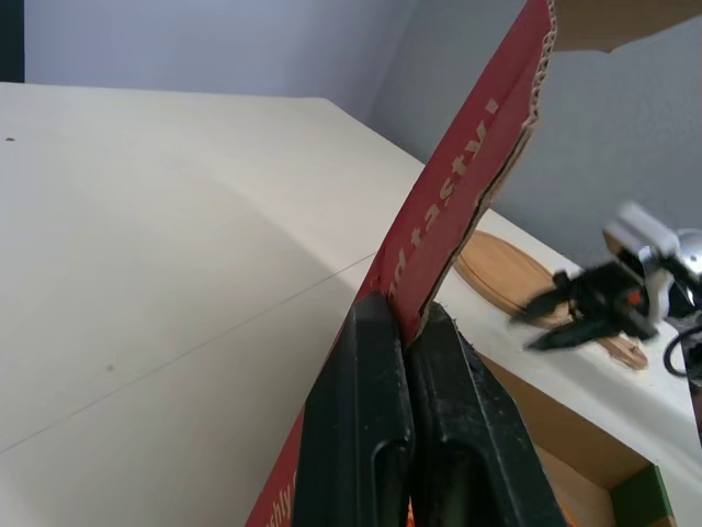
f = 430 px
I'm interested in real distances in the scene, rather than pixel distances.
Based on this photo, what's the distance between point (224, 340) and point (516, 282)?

40.8 cm

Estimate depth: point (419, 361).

6.6 cm

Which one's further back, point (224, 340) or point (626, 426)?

point (626, 426)

